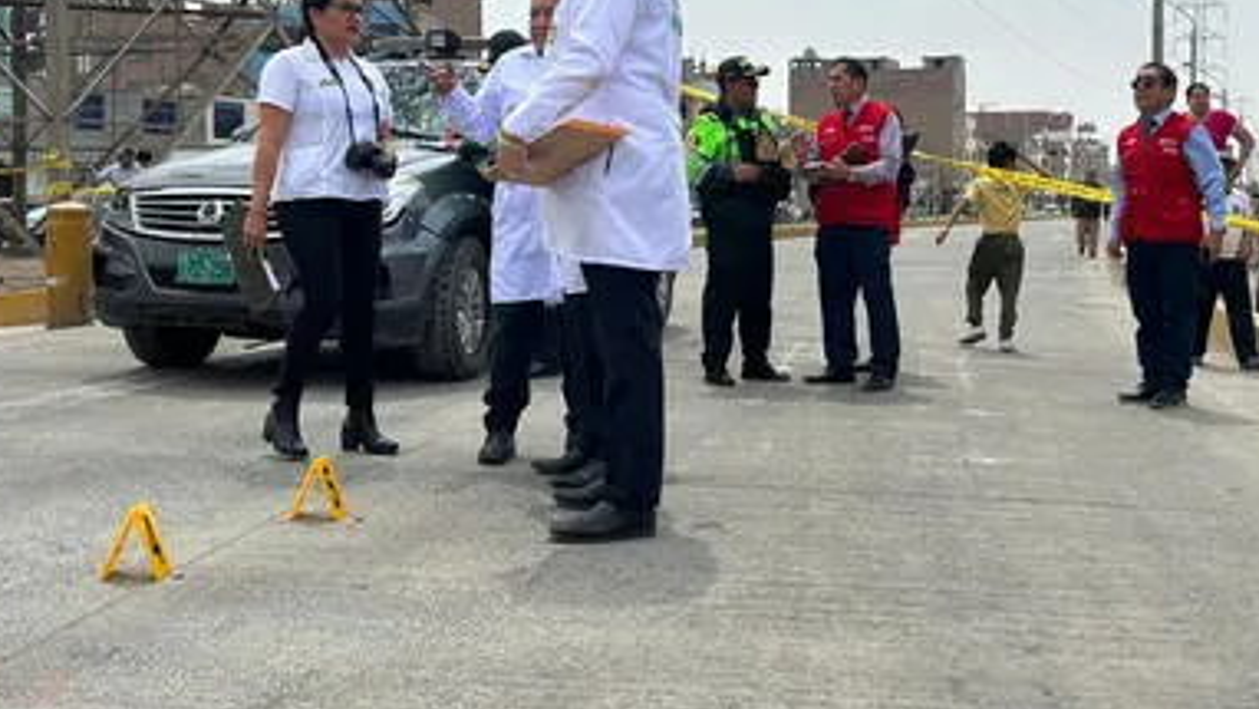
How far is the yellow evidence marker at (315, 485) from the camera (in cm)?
511.3
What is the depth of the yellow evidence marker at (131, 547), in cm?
430.7
